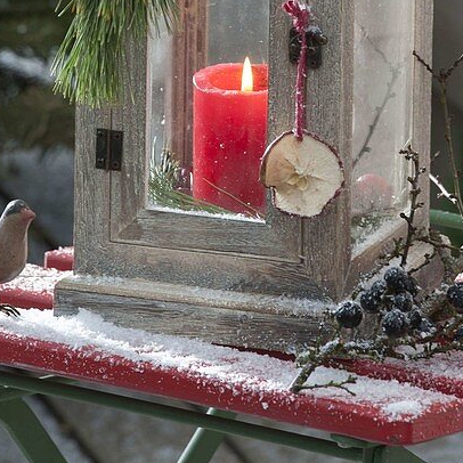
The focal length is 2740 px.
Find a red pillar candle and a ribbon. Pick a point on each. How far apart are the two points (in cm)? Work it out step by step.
Red pillar candle: at (228, 136), depth ≈ 185.5 cm
Ribbon: at (301, 62), depth ≈ 181.0 cm
Difference across the image ≈ 7.1 cm
Depth difference = 185.5 − 181.0 = 4.5 cm
Straight-line distance = √(difference across the image² + depth difference²) = √(7.1² + 4.5²) = 8.4 cm
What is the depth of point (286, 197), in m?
1.809
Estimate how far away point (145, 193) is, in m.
1.881
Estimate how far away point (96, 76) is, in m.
1.834
